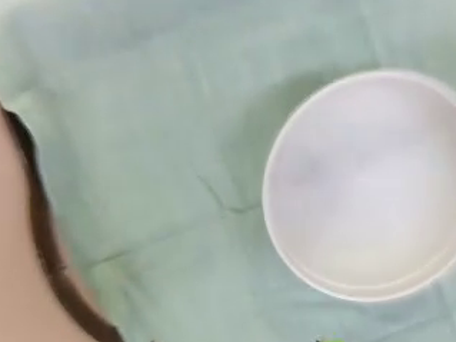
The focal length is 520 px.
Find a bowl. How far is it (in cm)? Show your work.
Pixel: (378, 185)
Endpoints: (377, 70), (377, 302)
Apparent span = 302 - 70 = 232 px
Physical span ≈ 12.3 cm
Depth = focal length * physical span / apparent span = 520 * 12.3 / 232 = 27.6 cm
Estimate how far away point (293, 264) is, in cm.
27.4
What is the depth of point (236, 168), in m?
0.284
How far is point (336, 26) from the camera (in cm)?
26.3
